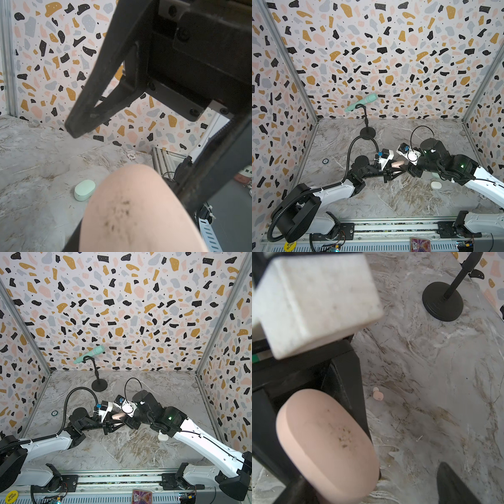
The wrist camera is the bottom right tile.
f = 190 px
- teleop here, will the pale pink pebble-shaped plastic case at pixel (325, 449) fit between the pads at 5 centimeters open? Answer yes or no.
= yes
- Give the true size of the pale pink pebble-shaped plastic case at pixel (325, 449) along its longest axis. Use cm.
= 5.8
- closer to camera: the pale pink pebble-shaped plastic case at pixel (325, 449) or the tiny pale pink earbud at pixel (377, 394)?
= pale pink pebble-shaped plastic case
